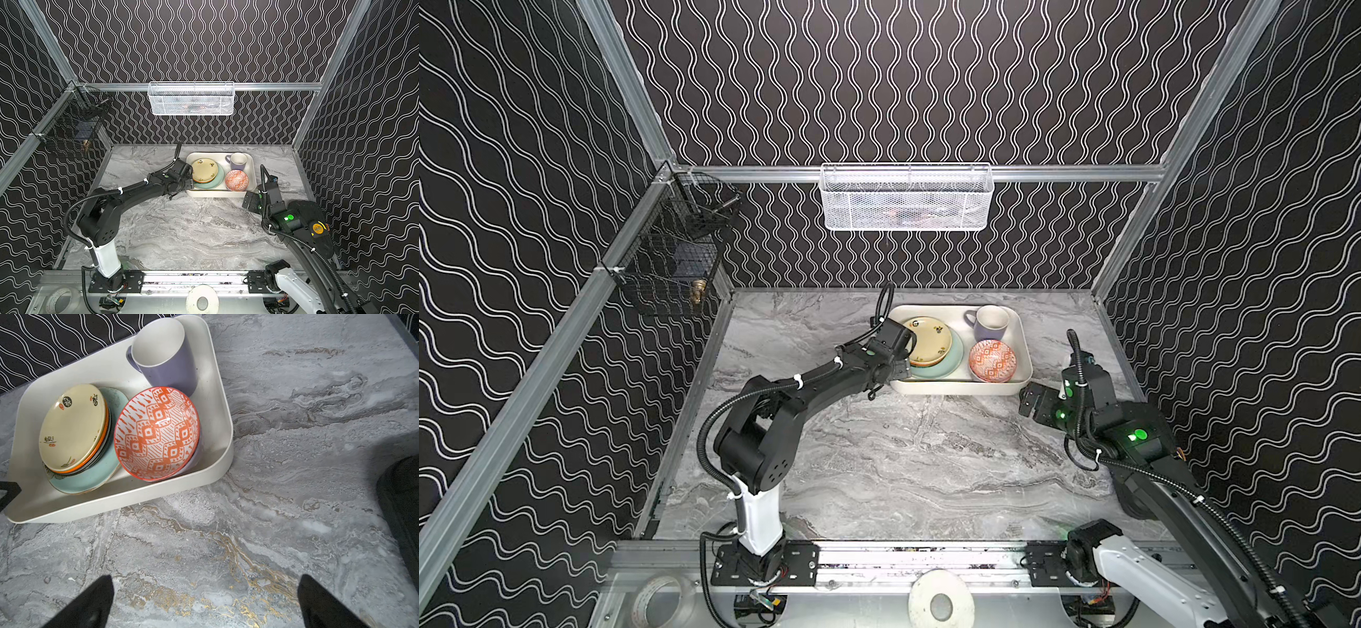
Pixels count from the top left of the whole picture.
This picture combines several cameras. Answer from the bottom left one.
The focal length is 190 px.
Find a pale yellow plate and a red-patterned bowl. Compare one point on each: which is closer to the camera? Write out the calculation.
Pale yellow plate: at (73, 426), depth ≈ 34.7 cm
Red-patterned bowl: at (156, 432), depth ≈ 29.4 cm
Compare the depths: 29.4 < 34.7
Closer: red-patterned bowl
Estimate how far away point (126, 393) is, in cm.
39.4
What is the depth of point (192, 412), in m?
0.25
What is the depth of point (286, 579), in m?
0.24
